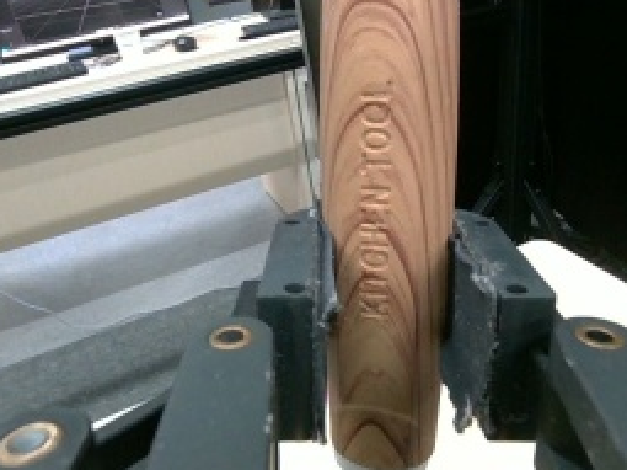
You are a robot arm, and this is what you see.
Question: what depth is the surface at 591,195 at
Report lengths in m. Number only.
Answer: 1.47

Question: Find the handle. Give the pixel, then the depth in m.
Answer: 389,188, 0.09 m

